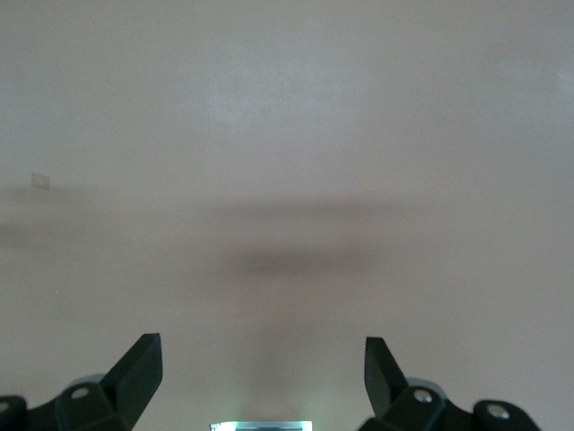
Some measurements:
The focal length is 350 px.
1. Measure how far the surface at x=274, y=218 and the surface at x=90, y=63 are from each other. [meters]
About 0.370 m.
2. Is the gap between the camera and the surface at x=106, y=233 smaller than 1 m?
Yes.
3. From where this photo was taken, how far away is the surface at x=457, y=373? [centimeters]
About 64.9 cm.
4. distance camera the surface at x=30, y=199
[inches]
About 22.2 in.
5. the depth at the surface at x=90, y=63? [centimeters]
About 52.2 cm.
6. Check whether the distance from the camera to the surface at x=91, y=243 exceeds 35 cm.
Yes.
